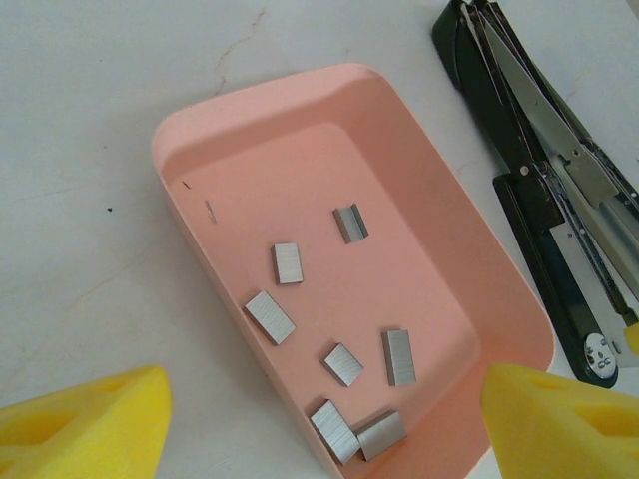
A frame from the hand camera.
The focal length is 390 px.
Question: Give the depth of the spot at x=274, y=331 relative to the camera.
Answer: 7.0 inches

Question: Give the depth of the spot at x=264, y=29 relative to the camera.
Answer: 9.6 inches

Question: Give the depth of the spot at x=599, y=129 relative to the camera.
Answer: 14.2 inches

